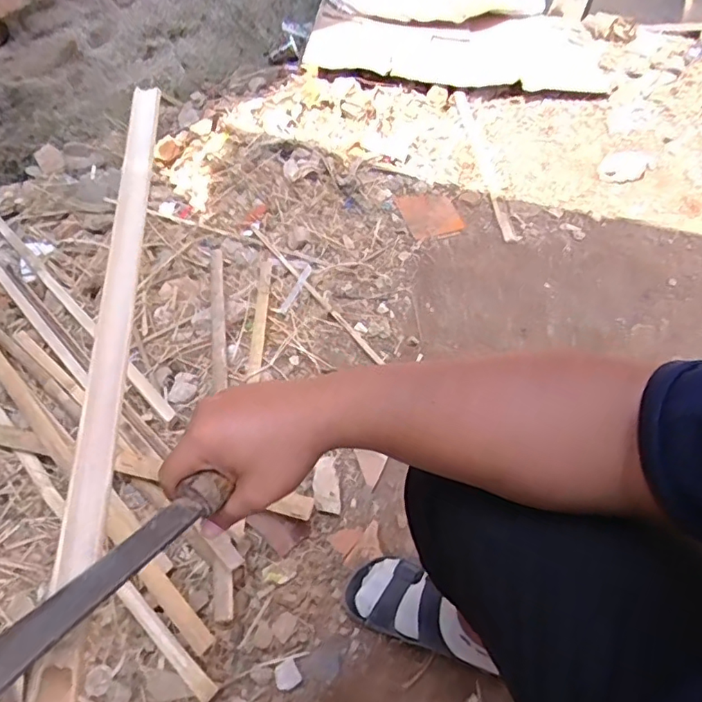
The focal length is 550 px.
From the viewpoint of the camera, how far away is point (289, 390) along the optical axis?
0.379m

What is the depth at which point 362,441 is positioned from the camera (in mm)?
375

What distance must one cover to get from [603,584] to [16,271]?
1.200m

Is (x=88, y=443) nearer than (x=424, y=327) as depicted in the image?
Yes

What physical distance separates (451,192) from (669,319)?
1.914 feet

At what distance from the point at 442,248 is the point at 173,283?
1.899ft

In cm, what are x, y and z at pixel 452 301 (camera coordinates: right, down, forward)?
(20.2, -9.9, 109.6)

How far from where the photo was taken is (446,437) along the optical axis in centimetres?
37.0

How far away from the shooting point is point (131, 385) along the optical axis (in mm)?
966

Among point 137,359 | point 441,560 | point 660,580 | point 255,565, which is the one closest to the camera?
point 660,580

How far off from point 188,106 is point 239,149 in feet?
0.965

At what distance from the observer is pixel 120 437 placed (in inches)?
35.16

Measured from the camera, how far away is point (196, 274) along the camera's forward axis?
113.1cm

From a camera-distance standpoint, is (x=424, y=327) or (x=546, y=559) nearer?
(x=546, y=559)

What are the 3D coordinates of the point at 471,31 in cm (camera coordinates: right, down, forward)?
(39.5, -104.9, 180.5)

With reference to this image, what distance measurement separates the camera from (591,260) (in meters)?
1.132

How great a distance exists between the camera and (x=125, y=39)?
144.9 centimetres

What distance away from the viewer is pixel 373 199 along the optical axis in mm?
1308

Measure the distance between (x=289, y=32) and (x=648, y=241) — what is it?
1.244 metres

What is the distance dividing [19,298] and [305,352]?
596 millimetres

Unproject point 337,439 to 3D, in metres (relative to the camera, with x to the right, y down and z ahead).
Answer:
(-0.009, 0.061, 0.374)

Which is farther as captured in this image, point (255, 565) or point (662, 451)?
point (255, 565)

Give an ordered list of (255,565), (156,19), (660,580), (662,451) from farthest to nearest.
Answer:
1. (156,19)
2. (255,565)
3. (660,580)
4. (662,451)
